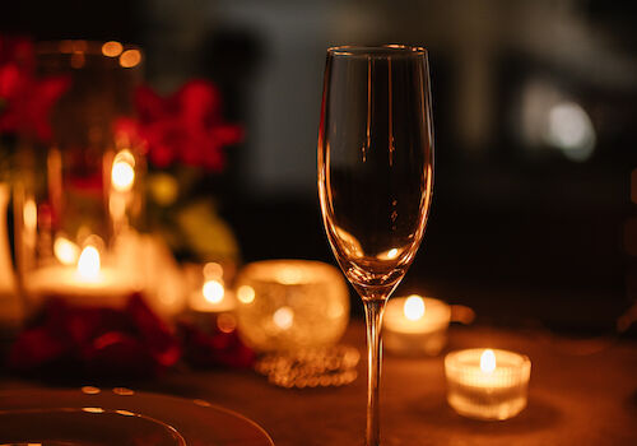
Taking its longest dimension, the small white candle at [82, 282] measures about 83 millimeters.
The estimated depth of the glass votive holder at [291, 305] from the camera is 1067 millimeters.
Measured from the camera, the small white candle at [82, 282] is 1051 millimeters away.
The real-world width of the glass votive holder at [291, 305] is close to 88 millimeters.
